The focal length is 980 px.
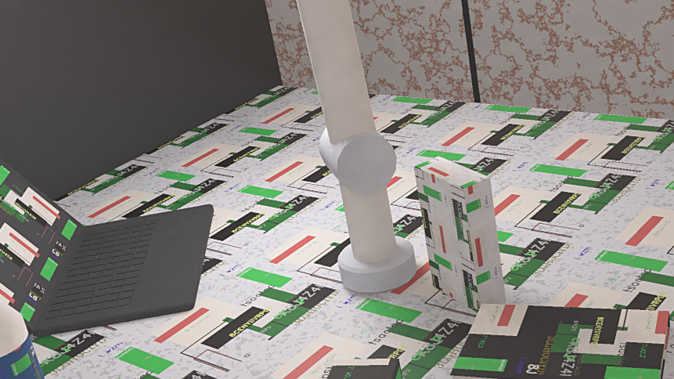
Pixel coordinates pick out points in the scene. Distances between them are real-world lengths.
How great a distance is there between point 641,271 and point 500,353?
240 millimetres

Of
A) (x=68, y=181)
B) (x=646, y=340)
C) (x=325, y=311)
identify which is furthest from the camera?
(x=68, y=181)

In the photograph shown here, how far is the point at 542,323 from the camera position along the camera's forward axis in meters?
1.04

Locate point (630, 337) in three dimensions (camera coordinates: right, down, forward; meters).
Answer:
(0.297, 0.149, 0.992)

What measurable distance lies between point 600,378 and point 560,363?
4.7cm

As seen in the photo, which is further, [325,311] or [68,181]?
[68,181]

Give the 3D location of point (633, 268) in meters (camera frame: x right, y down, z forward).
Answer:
(0.348, 0.092, 1.149)

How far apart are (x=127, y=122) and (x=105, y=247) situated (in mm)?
410

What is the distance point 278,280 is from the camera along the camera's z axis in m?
1.28

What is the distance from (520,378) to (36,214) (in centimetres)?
80.8

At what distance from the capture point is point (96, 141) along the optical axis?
5.744 ft

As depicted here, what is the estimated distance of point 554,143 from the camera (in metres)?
1.53

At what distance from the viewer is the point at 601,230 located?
124.7cm

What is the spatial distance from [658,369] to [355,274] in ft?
1.29

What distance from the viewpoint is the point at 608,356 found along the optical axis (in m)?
0.97

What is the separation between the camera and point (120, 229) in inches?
58.82

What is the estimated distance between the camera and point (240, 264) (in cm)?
134.4

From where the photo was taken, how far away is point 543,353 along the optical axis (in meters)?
0.99

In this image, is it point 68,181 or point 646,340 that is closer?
point 646,340

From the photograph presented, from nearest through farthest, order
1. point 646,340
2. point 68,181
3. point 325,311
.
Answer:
point 646,340
point 325,311
point 68,181

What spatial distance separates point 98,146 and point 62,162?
78 mm

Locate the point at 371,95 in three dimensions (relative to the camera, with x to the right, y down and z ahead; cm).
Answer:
(6.7, -18.4, 191.2)
